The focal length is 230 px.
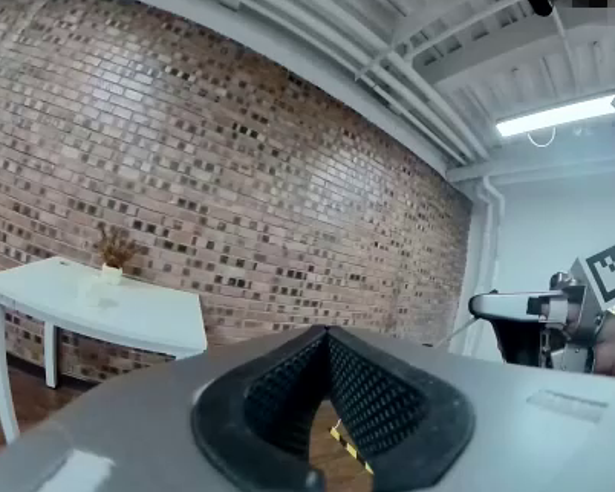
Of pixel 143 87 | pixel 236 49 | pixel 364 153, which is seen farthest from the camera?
pixel 364 153

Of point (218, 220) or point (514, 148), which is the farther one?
point (514, 148)

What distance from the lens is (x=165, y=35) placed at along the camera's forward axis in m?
0.98

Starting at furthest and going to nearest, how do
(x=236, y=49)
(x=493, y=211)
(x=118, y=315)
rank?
(x=493, y=211) → (x=236, y=49) → (x=118, y=315)

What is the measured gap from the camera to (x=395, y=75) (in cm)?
141.5

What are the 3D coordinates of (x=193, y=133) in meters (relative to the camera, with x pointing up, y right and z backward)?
(0.632, -0.665, -1.164)

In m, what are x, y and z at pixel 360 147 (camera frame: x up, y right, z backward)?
(0.807, 0.430, -1.748)

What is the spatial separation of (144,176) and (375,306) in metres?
1.91

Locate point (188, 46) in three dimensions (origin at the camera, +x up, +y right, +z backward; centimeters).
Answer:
(122.9, -77.5, -105.8)

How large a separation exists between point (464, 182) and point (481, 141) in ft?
1.84

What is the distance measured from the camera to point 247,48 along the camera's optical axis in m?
1.23

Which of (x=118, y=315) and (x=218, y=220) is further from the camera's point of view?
(x=218, y=220)

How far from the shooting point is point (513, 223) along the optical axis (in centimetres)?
215.8

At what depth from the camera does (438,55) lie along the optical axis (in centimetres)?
140.5

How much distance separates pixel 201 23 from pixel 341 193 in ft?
5.19

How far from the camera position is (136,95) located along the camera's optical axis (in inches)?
38.46

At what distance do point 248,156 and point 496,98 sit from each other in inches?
95.09

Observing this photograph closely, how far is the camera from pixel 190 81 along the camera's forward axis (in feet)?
3.63

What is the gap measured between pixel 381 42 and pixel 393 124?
0.88 metres

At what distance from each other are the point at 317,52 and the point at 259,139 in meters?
0.97

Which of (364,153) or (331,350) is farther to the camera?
(364,153)

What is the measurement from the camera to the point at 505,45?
91.7cm

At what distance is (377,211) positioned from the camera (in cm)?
186.5
